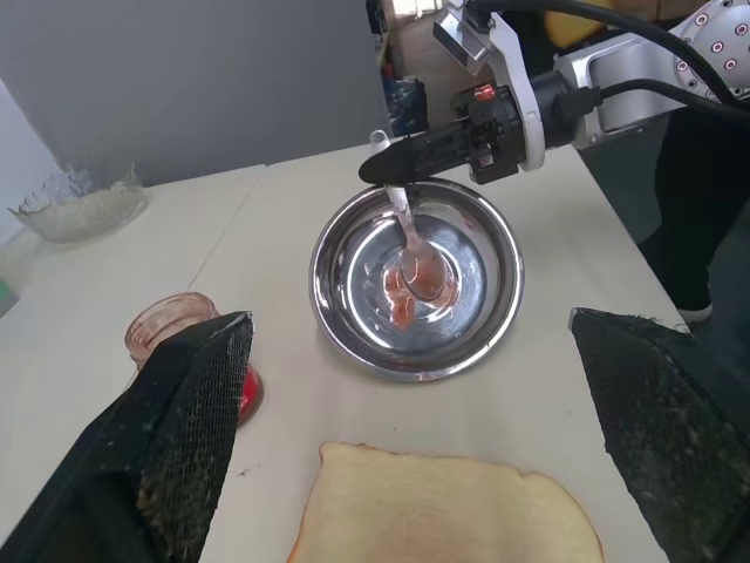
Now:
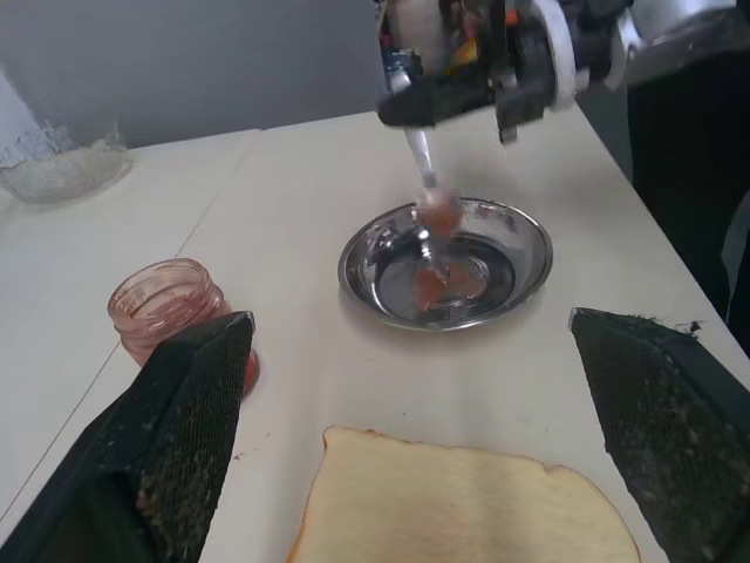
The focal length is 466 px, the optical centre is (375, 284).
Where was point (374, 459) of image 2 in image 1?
[365, 469]
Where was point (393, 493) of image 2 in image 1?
[381, 500]
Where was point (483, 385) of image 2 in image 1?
[466, 399]
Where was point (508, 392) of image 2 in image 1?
[488, 405]
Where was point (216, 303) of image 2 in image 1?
hidden
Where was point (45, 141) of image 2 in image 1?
[67, 184]
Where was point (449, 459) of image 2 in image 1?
[433, 468]
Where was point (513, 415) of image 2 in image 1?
[493, 427]
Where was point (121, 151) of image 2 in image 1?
[137, 191]
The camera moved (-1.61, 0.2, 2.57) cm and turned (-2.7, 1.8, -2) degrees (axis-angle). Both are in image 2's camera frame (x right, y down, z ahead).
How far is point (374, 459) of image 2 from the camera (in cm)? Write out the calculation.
In image 1: (365, 469)
Lens distortion: small
Without the rotation = (365, 469) rotated by (2.7, -1.8, 2) degrees = (345, 444)
Disparity in x = 345 - 374 = -29 px
Pixels from centre = 345 - 375 = -30 px
Depth = (focal length × move right - pixels from centre × move ahead) / disparity = (466 × (-1.61) - (-30) × 2.57) / (-29) = (-750.26 - (-77.1)) / (-29) = -673.16 / (-29) = 23.2 cm
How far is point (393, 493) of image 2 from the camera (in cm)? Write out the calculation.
In image 1: (381, 500)
Lens distortion: small
Without the rotation = (381, 500) rotated by (2.7, -1.8, 2) degrees = (359, 474)
Disparity in x = 359 - 393 = -34 px
Pixels from centre = 359 - 375 = -16 px
Depth = (focal length × move right - pixels from centre × move ahead) / disparity = (466 × (-1.61) - (-16) × 2.57) / (-34) = (-750.26 - (-41.12)) / (-34) = -709.14 / (-34) = 20.9 cm
